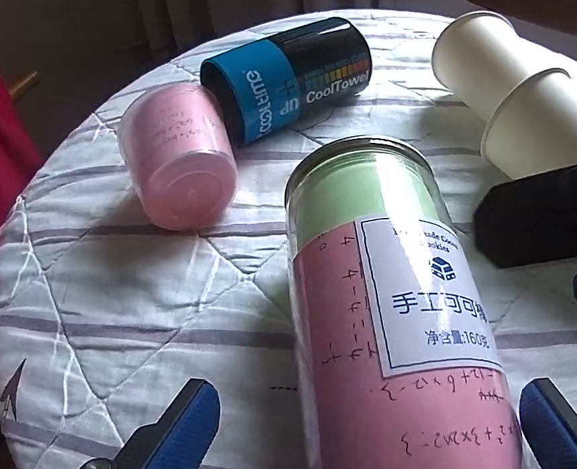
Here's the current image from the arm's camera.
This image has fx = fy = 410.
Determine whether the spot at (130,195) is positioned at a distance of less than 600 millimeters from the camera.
yes
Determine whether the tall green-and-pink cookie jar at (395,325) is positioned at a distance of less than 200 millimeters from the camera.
yes
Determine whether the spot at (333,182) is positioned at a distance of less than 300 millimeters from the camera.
yes
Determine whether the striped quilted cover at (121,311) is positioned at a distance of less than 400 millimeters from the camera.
yes
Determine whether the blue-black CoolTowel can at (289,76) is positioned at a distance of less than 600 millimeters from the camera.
yes
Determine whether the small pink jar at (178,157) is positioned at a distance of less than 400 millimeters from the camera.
yes
